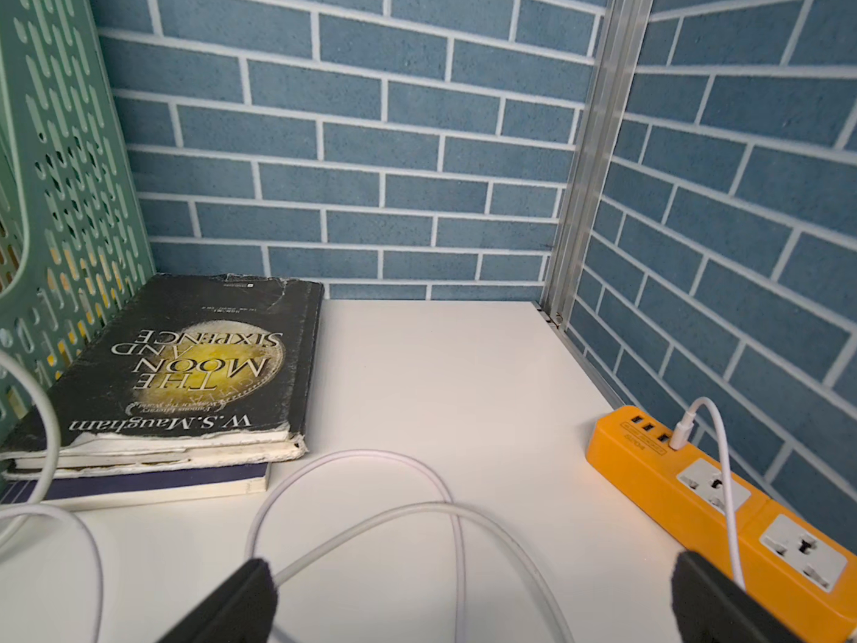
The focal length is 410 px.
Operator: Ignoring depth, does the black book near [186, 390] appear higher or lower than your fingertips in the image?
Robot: higher
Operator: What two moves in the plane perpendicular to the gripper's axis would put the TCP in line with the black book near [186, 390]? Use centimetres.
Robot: left 19 centimetres, down 6 centimetres
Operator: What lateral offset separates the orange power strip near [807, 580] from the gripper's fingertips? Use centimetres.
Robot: right 18 centimetres
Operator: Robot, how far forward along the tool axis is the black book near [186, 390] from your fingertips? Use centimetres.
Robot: 17 centimetres
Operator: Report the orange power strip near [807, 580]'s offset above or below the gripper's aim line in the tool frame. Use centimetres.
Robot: down 11 centimetres
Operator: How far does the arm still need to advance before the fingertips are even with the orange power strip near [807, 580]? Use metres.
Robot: 0.08 metres
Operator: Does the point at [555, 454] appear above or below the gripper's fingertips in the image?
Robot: above
